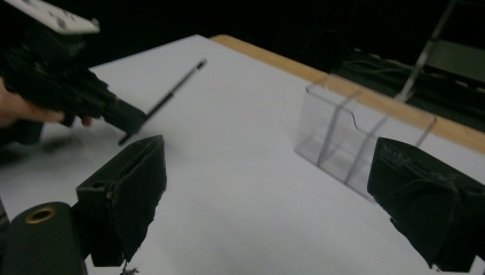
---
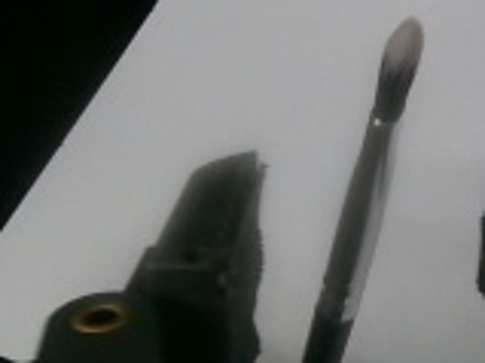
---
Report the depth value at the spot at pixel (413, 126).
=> Roughly 0.297 m from the viewpoint.
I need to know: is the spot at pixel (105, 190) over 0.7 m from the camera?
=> no
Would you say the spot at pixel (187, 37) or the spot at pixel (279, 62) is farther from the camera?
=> It's the spot at pixel (187, 37).
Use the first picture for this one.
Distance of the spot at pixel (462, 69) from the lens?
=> The camera is 1.343 m from the spot at pixel (462, 69).
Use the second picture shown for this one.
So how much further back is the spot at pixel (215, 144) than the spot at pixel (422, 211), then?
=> I'd say 0.105 m.
